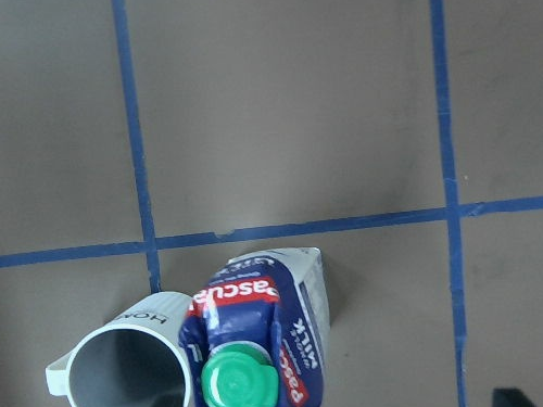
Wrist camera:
hey which is further back, the spot at pixel [248, 167] or the spot at pixel [289, 331] Answer: spot at pixel [248, 167]
Quick one: depth of the spot at pixel [465, 110] (metres)? Roughly is fine. Number only. Answer: 0.38
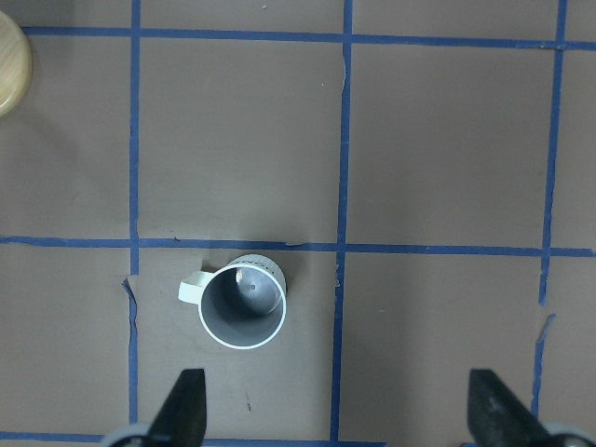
Quick one: depth of the spot at pixel [63, 282] (metres)? Roughly is fine. Number only. Answer: 0.50
